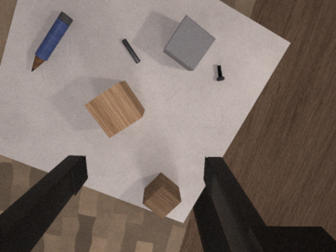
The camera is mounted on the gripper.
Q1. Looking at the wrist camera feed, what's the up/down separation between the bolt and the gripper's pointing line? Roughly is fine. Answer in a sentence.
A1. Aligning the fingers with the bolt, as seen in the wrist camera, takes a vertical move of 42 mm up.

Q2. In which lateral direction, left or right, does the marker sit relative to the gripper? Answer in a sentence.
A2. With the gripper as reference, the marker sits to the left.

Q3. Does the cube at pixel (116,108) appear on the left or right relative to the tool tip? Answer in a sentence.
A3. To center on the cube at pixel (116,108), the arm must translate left.

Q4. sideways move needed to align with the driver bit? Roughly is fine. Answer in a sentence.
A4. With respect to the gripper tips, the lateral displacement of the driver bit is 48 mm to the left.

